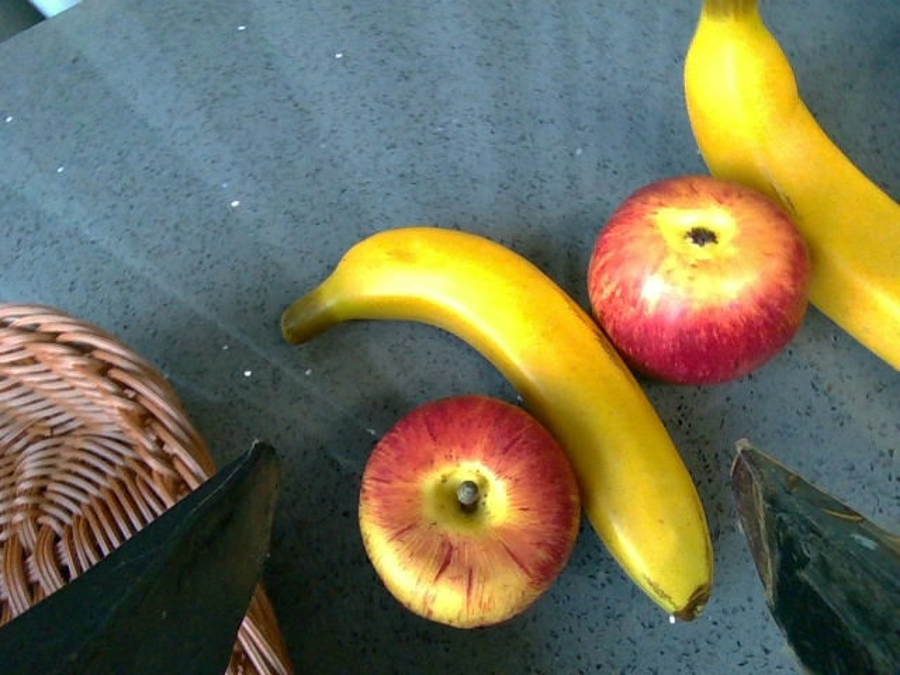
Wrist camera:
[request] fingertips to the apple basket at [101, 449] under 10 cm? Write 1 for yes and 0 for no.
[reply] 0
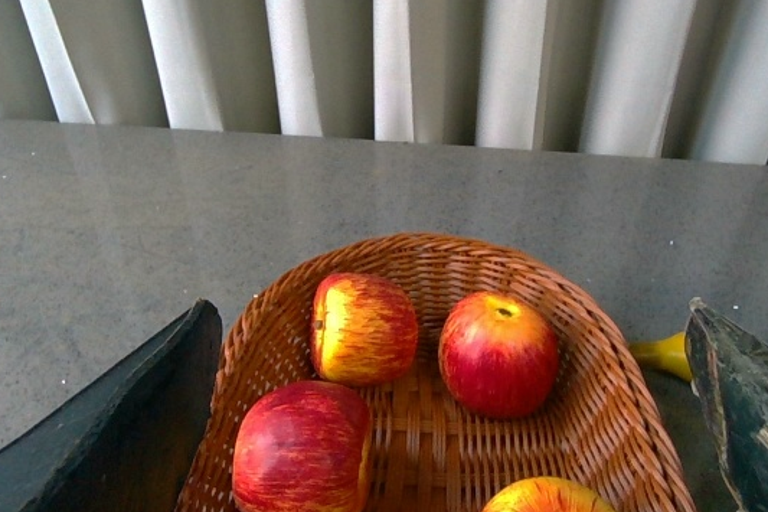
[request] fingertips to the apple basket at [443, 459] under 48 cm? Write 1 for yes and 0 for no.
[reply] 1
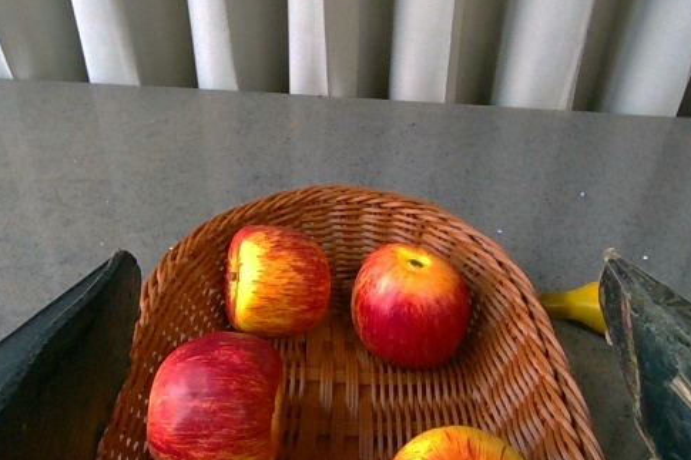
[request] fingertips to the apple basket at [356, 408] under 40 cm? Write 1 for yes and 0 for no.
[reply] 1
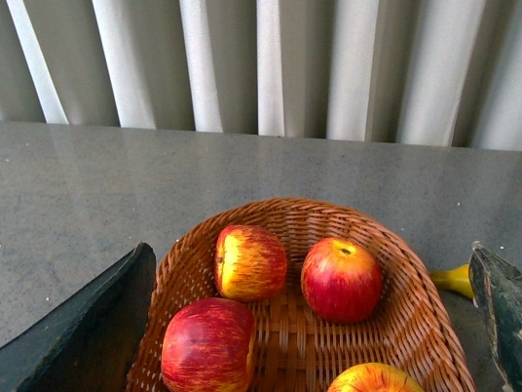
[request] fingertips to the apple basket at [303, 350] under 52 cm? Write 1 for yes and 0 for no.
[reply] 1
